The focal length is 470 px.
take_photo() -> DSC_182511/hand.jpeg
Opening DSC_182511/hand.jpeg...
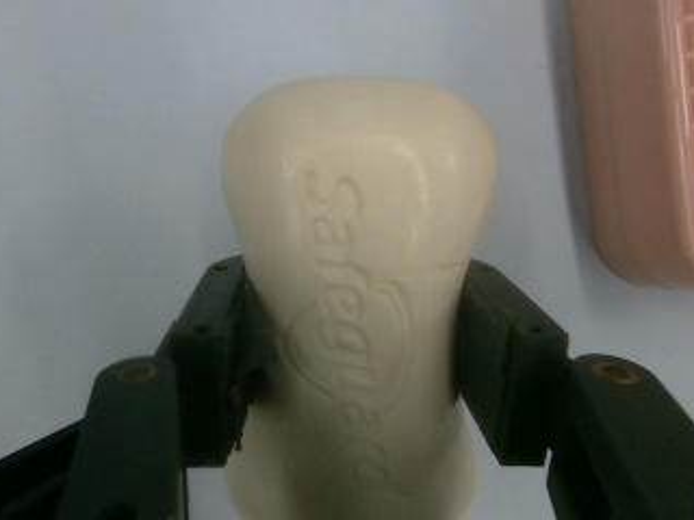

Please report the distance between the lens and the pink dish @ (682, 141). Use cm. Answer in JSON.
{"result_cm": 12.1}
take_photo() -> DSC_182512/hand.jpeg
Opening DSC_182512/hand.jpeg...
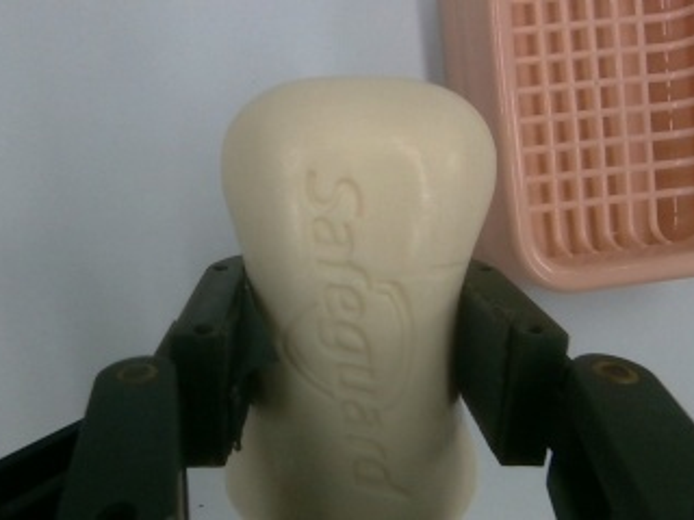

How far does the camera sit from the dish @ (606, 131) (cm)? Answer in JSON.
{"result_cm": 17.5}
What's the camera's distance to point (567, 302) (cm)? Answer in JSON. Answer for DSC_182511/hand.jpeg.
{"result_cm": 16.6}
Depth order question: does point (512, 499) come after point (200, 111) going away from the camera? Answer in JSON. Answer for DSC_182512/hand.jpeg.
{"result": true}
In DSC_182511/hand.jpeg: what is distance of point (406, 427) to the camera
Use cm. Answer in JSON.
{"result_cm": 8.6}
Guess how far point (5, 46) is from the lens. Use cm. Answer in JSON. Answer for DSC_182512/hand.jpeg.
{"result_cm": 14.7}
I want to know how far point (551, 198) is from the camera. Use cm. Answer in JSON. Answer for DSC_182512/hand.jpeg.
{"result_cm": 17.4}
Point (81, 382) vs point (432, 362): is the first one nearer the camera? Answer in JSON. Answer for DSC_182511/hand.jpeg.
{"result": false}
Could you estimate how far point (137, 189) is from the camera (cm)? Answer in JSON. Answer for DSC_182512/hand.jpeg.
{"result_cm": 15.8}
